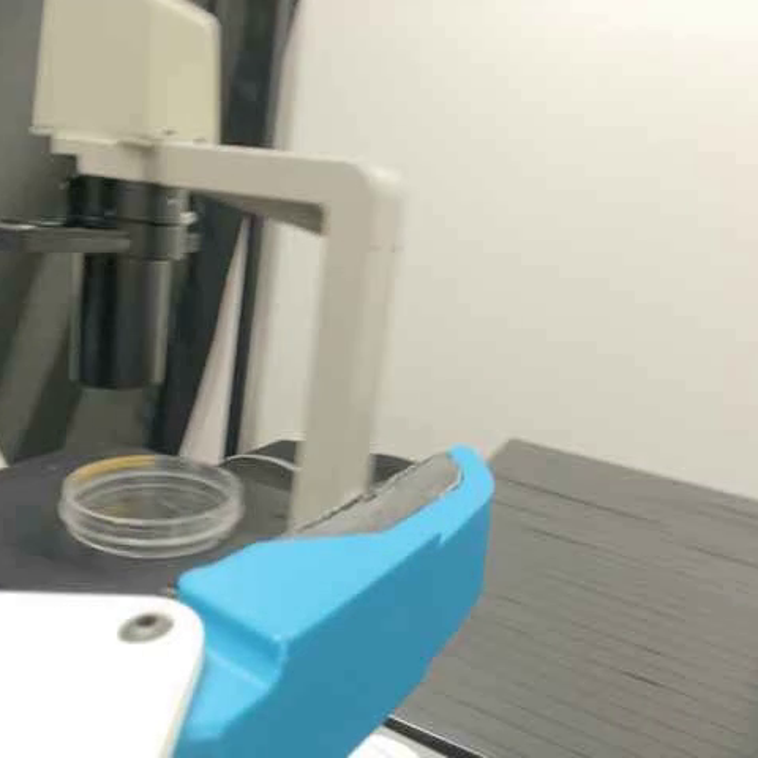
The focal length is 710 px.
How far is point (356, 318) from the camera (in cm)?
30.0
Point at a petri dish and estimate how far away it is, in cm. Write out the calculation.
Position in the image: (136, 506)
Edge pixels: (59, 506), (242, 506)
Size in pixels = 242 − 59 = 183 px
Real size ≈ 9.3 cm
Depth = focal length × real size / size in pixels = 710 × 9.3 / 183 = 36.1 cm
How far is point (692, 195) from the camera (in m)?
0.842
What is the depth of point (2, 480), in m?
0.430
